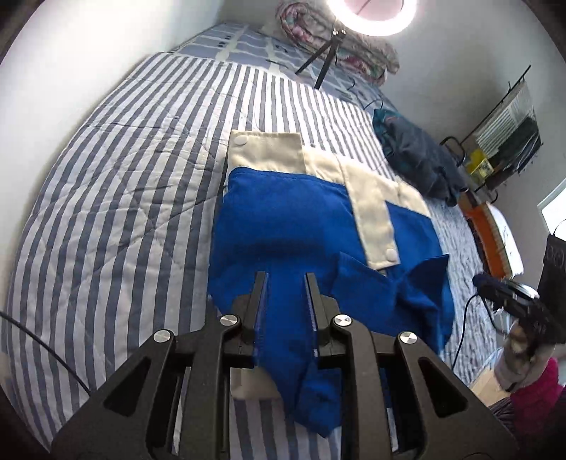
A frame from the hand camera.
**Question:** The surface at (461, 160) is how far from the camera?
**Answer:** 152.1 centimeters

**Question:** Estimate the camera's range to the surface at (248, 189).
**Answer:** 17.6 centimeters

**Question:** Depth-wise, which is further back, the surface at (267, 163) or the surface at (107, 297)?
**Answer:** the surface at (267, 163)

